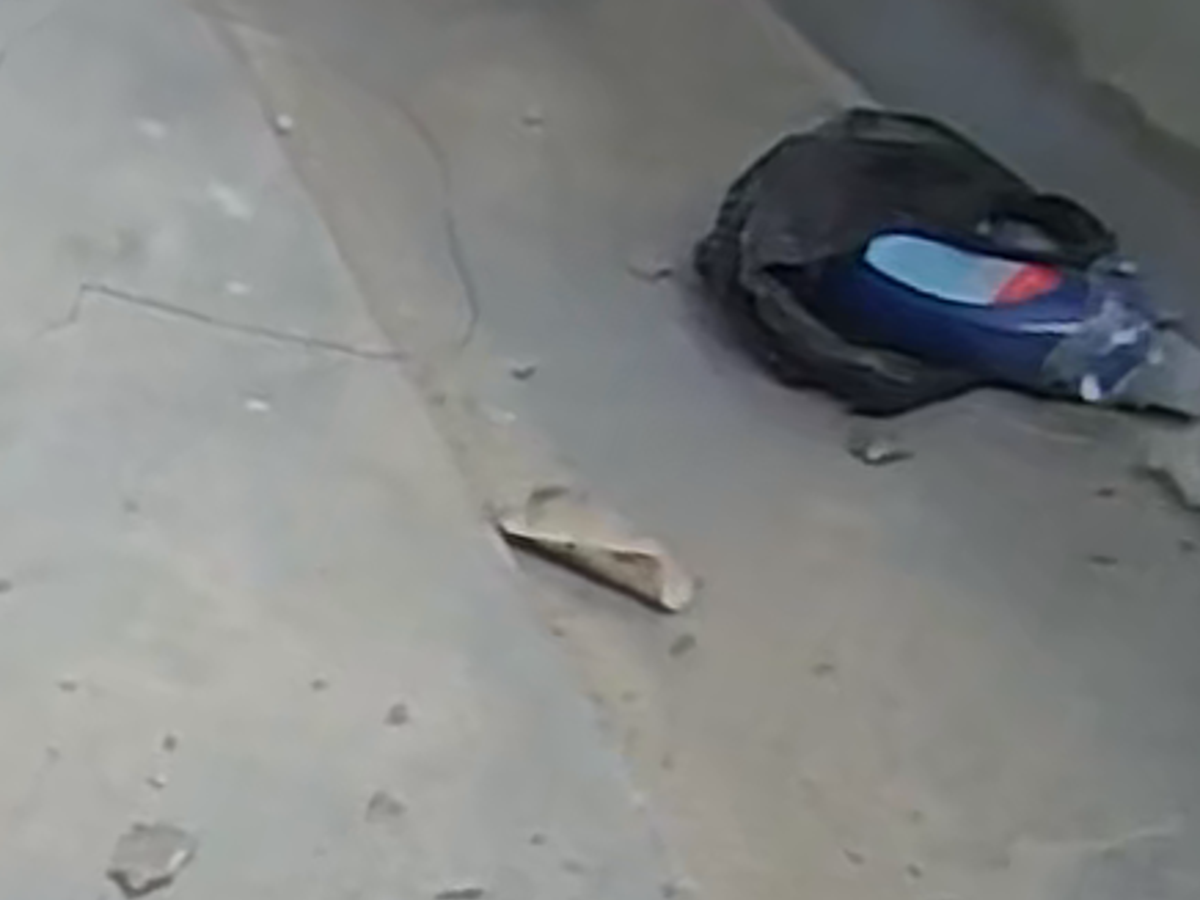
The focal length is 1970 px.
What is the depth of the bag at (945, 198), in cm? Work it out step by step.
Edges: (986, 152), (772, 374)
Real size ≈ 16.7 cm
Size in the image = √((986 - 772)² + (374 - 152)²) = 308 px
Depth = focal length × real size / size in the image = 1970 × 16.7 / 308 = 106.8 cm
